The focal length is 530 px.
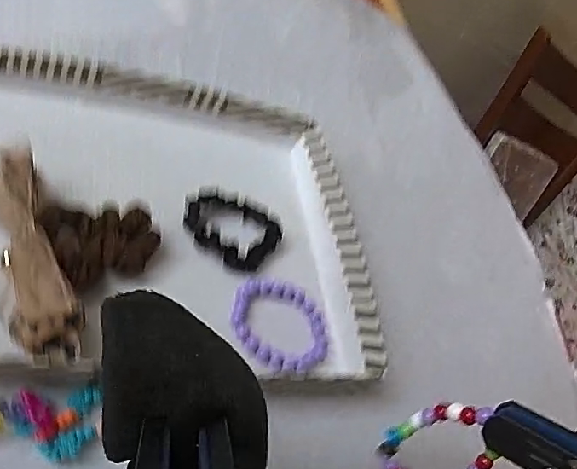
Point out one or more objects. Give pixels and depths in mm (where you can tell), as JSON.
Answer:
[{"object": "black headband", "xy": [175, 379], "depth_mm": 122}, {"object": "multicolour bracelet", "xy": [439, 452]}]

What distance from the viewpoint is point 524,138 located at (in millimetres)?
1090

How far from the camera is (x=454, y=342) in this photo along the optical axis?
17.07 inches

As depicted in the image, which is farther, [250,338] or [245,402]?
[250,338]

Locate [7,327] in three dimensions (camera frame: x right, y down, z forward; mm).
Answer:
(-141, 45, 235)

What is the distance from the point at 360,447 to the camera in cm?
32.2

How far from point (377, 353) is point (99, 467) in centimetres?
18.4

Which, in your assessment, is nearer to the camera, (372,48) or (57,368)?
(57,368)

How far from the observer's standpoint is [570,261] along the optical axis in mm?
1374

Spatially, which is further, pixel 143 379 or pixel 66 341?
pixel 66 341

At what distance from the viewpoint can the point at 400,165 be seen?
546mm

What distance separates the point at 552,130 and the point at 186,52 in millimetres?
976

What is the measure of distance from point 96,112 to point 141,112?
36mm

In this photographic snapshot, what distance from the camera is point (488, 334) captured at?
47.1cm

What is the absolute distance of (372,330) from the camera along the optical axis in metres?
0.338

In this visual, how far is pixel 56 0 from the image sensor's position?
0.370m

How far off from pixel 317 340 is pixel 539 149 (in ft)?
3.300

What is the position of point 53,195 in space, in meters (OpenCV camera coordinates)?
(-0.146, -0.027, 0.306)
